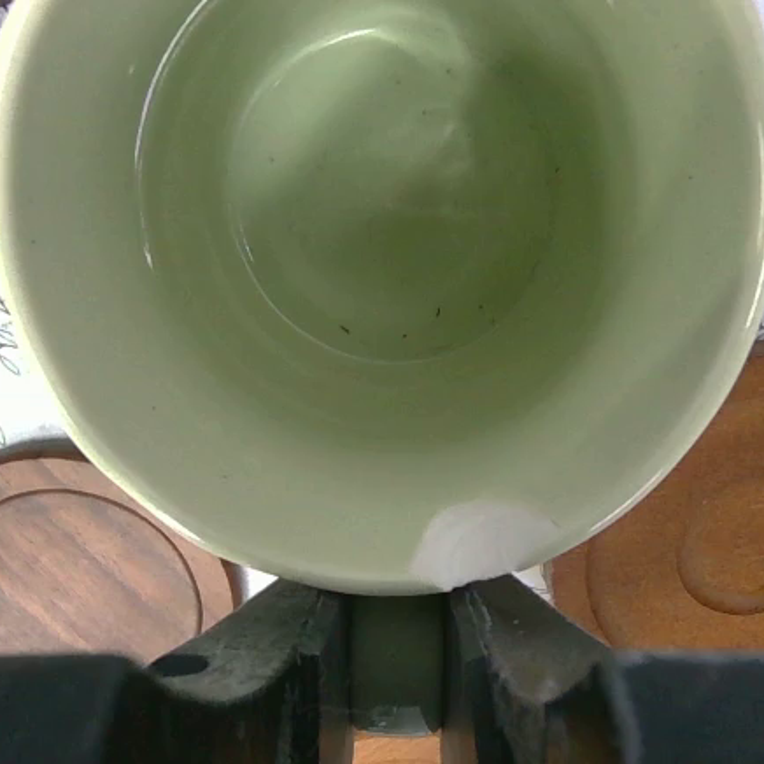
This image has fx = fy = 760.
In gripper-forward terms, how far away is the coaster located at (51, 570) from the tips? No need to be exact.
Answer: 20 mm.
left shift needed to align gripper with the coaster located at (51, 570)? True or false?
Answer: True.
In this image, how far are the gripper's fingertips from the pale green mug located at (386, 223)? No need to be exact.
Answer: 57 mm.
